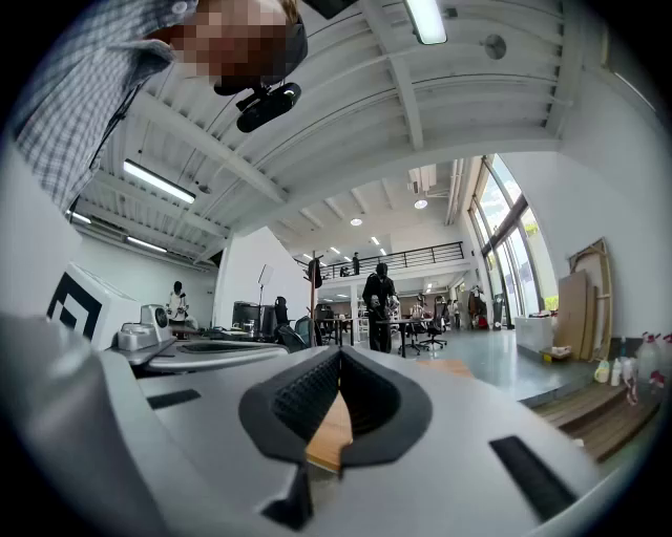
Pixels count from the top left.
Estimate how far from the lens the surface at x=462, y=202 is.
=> 415.7 cm
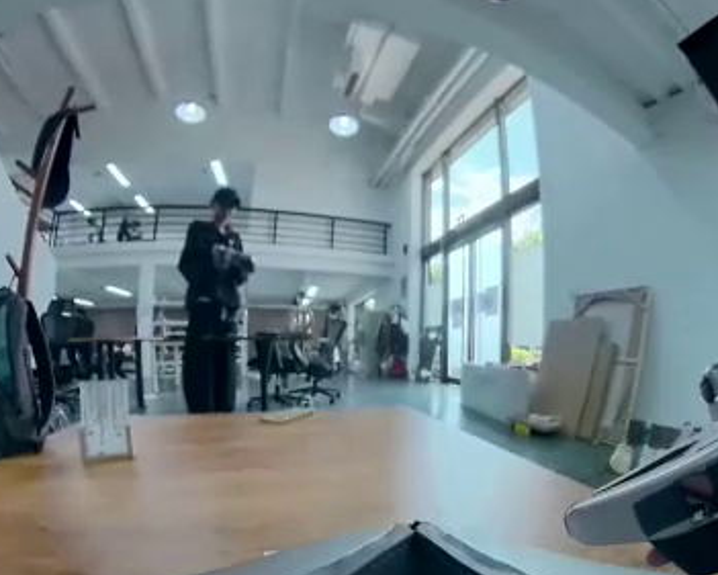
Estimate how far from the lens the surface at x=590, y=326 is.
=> 209.0 cm
